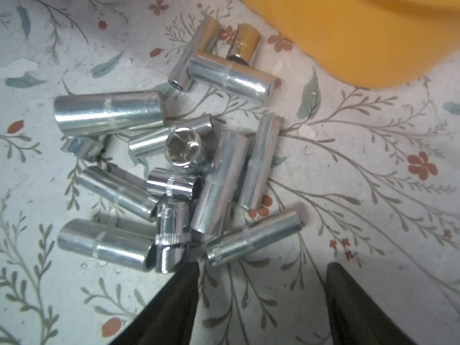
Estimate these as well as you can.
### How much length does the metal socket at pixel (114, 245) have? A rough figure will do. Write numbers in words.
Forty-nine millimetres.

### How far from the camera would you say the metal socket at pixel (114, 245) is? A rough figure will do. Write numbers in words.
Ninety-eight millimetres.

